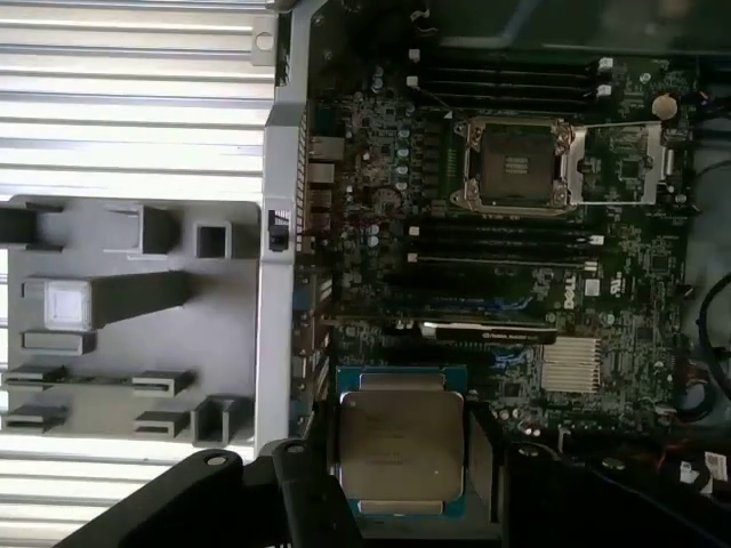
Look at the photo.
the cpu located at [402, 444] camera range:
15.5cm.
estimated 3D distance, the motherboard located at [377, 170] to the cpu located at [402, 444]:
25.1cm.
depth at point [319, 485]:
9.4cm.
